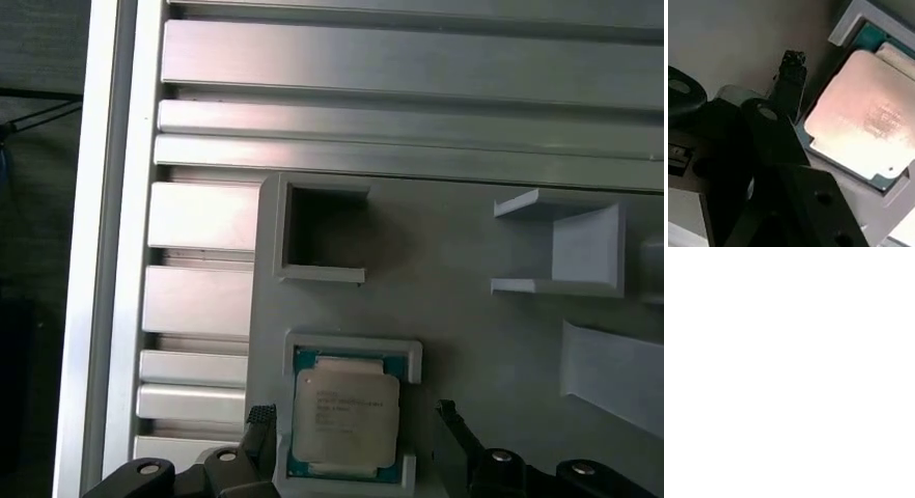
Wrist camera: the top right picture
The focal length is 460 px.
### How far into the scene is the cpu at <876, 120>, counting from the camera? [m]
about 0.163m

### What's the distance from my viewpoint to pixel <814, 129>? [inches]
about 6.7in

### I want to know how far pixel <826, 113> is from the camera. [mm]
about 165mm

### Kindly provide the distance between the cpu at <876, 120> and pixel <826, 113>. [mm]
about 18mm

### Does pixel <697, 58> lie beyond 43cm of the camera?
no

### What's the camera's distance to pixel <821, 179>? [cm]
about 9.0cm

